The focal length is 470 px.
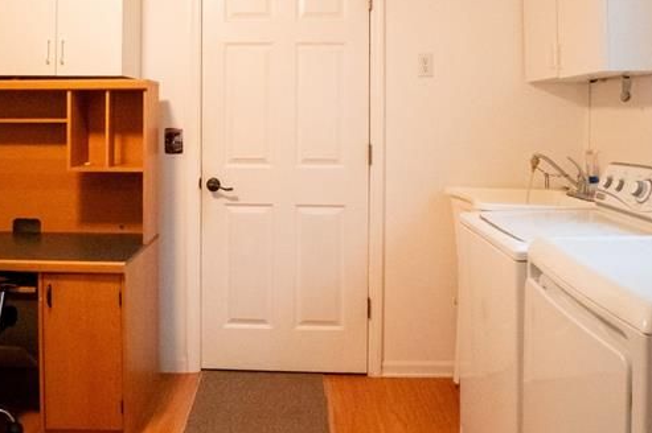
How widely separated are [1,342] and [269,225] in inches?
57.2

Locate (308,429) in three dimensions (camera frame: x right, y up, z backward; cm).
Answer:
(-9, -82, -213)

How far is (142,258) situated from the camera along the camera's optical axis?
200cm

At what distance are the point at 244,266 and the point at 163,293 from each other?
426 mm

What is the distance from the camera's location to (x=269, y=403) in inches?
89.8

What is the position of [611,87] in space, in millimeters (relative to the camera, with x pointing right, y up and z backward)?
(1249, 601, -2162)

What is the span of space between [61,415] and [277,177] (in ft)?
4.26

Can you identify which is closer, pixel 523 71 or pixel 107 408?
pixel 107 408

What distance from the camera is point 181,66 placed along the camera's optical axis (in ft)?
7.22

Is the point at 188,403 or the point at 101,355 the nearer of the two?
the point at 101,355

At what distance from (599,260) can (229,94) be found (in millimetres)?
1691

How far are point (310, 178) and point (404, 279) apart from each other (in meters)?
0.67

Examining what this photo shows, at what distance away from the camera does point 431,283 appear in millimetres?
2486

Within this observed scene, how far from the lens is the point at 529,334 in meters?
1.38

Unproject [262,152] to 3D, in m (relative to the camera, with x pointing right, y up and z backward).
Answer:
(-0.33, 0.34, -2.32)

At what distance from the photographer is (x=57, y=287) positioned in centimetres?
180

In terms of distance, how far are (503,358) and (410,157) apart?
1079 millimetres

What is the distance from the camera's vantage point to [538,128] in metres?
2.38

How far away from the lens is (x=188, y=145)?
7.49 ft

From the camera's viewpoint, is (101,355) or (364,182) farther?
(364,182)

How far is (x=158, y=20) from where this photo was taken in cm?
214
